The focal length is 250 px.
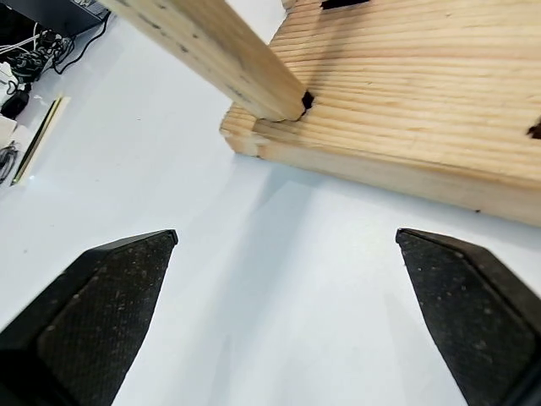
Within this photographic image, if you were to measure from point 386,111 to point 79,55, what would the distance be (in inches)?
29.46

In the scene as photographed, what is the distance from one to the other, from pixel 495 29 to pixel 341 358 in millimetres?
167

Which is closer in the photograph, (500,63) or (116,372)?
(116,372)

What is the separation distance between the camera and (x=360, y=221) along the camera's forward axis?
137 millimetres

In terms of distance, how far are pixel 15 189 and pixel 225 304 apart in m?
0.51

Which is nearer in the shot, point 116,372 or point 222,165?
point 116,372

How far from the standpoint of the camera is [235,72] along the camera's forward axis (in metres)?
0.12

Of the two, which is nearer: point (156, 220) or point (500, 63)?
point (500, 63)

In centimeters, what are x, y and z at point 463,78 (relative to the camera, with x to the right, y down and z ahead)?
(8.4, -6.3, 11.5)

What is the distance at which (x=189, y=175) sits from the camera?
8.85 inches

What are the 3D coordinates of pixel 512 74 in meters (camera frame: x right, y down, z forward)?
(0.099, -0.061, 0.105)

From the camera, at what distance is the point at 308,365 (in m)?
0.12

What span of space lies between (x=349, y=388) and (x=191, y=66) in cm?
15.6

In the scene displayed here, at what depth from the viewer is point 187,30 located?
0.10 m

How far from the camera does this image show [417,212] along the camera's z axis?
125 mm

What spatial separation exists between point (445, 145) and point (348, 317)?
86mm

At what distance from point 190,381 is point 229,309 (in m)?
0.04

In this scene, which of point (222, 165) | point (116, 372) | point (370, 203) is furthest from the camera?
point (222, 165)

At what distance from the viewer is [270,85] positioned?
0.419 ft

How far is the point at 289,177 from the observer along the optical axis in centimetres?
17.2

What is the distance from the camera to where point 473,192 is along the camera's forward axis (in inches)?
4.13

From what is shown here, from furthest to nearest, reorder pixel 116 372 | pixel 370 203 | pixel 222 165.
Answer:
pixel 222 165
pixel 370 203
pixel 116 372

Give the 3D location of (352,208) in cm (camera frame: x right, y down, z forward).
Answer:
(4.2, -0.6, 14.2)
